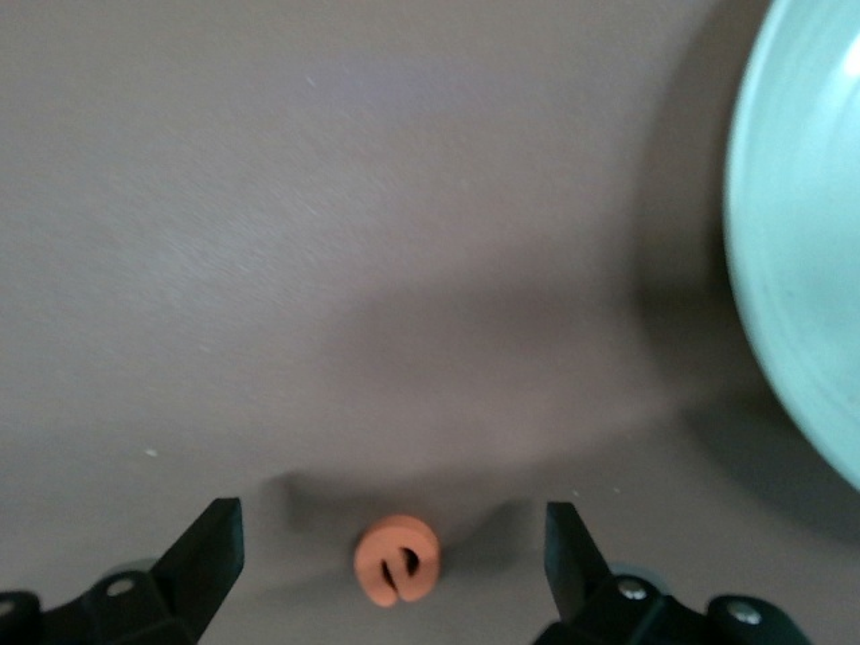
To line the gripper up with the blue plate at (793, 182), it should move 10.9 centimeters right and 10.1 centimeters up.
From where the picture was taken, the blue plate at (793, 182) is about 14.1 centimeters away.
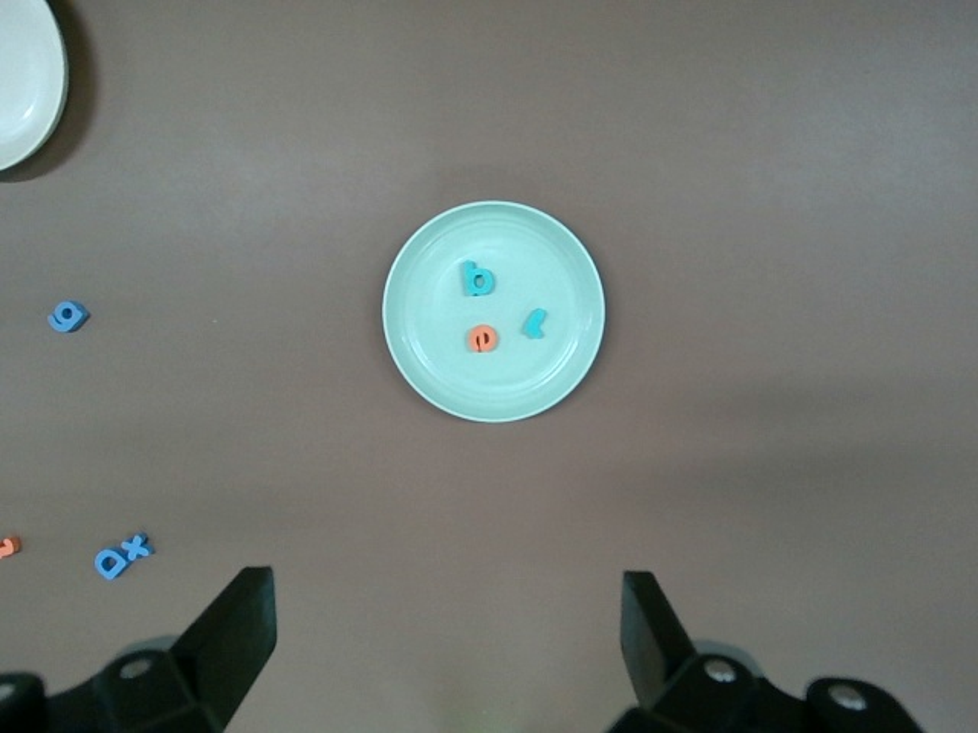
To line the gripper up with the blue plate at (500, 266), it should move 2.2 centimeters right and 10.9 centimeters up.
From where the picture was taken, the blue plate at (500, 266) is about 54.0 centimeters away.
